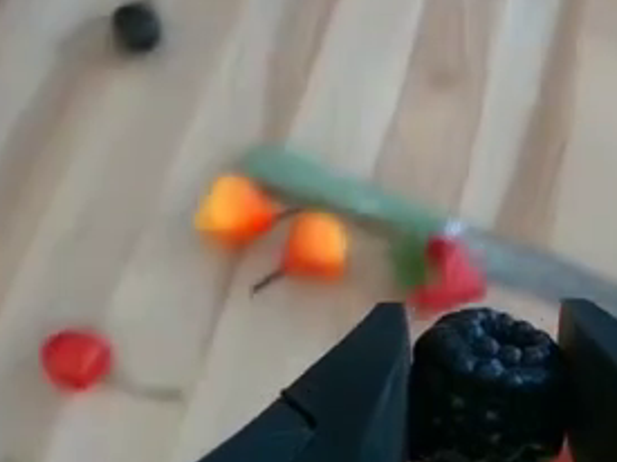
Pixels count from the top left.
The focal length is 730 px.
The dark blackberry located at (485, 407) has a depth from the camera of ninety-one millimetres.
The camera depth at point (106, 321) is three hundred twenty millimetres.
Measured from the camera, point (288, 77) is three hundred sixty-eight millimetres away.
distance from point (265, 79) to the dark blackberry located at (485, 407) is roughly two hundred ninety-six millimetres
In this image, the depth of point (1, 151) is roughly three hundred sixty-one millimetres.
